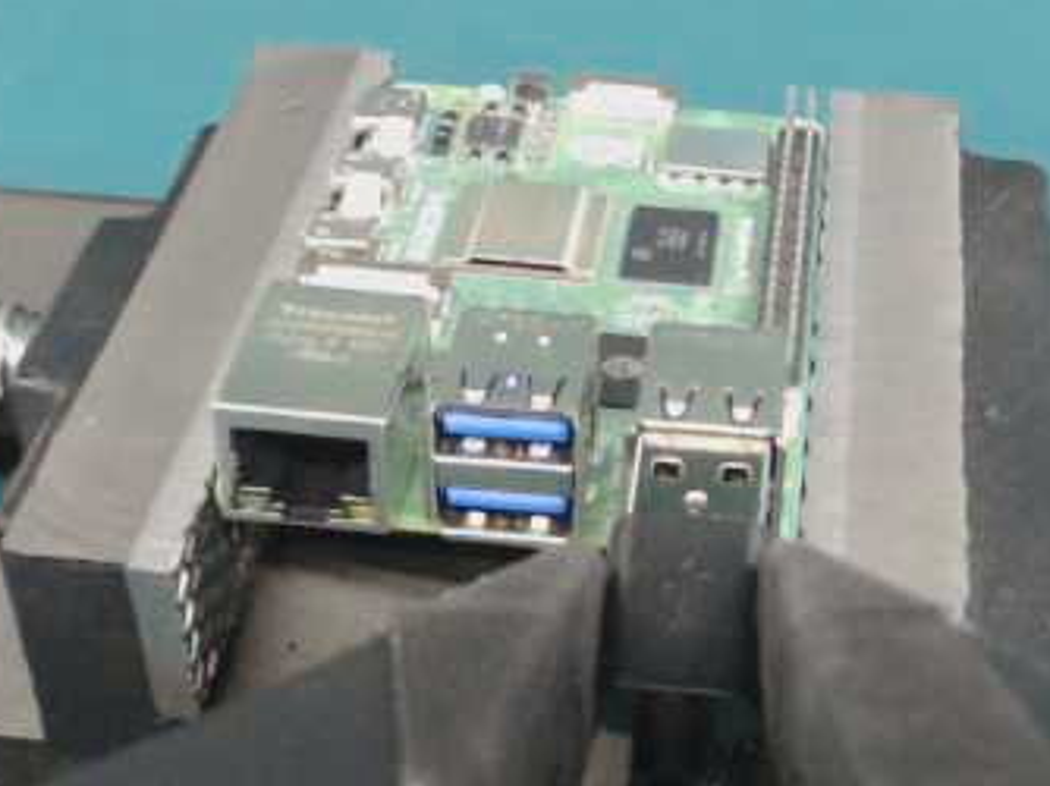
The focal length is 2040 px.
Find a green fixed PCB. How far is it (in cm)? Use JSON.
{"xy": [536, 328], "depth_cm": 19.7}
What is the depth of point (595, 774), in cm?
21.0
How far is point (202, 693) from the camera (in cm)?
20.7
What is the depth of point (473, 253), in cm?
23.3
